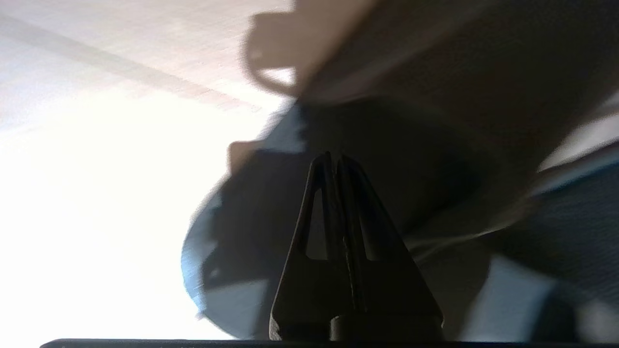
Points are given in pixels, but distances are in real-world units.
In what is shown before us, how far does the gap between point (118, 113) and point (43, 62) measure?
1.66 inches

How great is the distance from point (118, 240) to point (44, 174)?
0.05 m

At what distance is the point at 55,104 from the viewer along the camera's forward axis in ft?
0.52

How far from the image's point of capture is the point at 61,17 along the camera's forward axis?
147 mm

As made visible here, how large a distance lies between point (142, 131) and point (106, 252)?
0.07m

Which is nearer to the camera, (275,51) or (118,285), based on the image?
(275,51)

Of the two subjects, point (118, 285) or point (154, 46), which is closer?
point (154, 46)

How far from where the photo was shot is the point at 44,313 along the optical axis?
0.608ft

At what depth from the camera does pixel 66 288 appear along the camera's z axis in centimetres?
18.1

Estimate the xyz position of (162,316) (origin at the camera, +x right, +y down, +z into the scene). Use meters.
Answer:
(-0.087, 0.084, 0.183)

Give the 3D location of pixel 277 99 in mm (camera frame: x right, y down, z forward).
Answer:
(-16, -36, 152)

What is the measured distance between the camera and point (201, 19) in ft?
0.48

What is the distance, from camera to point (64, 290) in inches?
7.13

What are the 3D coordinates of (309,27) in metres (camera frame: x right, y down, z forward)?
(-0.001, -0.068, 0.143)

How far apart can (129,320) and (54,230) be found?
66 mm

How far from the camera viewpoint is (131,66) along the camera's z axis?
0.15m

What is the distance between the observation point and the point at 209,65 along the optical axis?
0.15m

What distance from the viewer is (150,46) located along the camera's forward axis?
5.85 inches

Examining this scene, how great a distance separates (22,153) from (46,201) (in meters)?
0.03

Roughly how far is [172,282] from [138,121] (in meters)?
0.09
